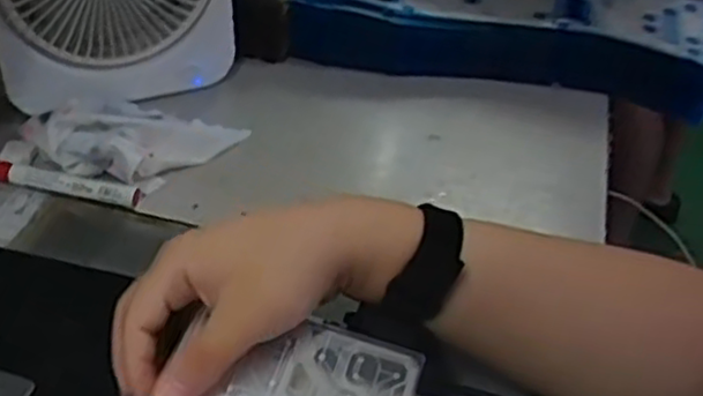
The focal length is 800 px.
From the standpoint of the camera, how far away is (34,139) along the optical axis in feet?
1.995

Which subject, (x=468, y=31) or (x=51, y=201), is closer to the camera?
(x=51, y=201)

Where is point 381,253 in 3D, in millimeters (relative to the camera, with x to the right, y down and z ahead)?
(15, 28, 405)

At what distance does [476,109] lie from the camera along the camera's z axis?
695 mm

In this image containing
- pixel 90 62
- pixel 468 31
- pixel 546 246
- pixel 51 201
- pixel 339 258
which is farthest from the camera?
pixel 468 31

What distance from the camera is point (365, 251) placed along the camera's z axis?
405 millimetres

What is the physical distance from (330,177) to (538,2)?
0.918 ft

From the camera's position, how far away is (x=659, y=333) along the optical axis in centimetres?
42.5

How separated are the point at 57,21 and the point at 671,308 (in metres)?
0.480

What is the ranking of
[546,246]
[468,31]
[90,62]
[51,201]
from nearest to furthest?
[546,246], [51,201], [90,62], [468,31]

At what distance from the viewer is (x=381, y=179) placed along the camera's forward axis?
2.032ft

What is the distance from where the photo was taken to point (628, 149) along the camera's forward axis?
152.1 cm

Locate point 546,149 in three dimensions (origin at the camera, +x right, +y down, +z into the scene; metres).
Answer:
(0.155, -0.039, 0.653)

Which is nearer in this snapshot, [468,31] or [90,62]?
[90,62]

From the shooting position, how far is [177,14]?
650 millimetres

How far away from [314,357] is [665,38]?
1.615ft

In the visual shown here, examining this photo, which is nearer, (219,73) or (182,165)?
(182,165)

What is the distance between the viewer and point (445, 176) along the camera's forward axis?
2.028ft

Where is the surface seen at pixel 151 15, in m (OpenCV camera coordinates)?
(-0.164, -0.150, 0.639)

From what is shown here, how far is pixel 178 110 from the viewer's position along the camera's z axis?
25.93 inches

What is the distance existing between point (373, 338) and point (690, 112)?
454mm

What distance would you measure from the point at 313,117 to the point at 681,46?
1.084 feet

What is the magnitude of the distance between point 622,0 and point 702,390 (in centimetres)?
44.6
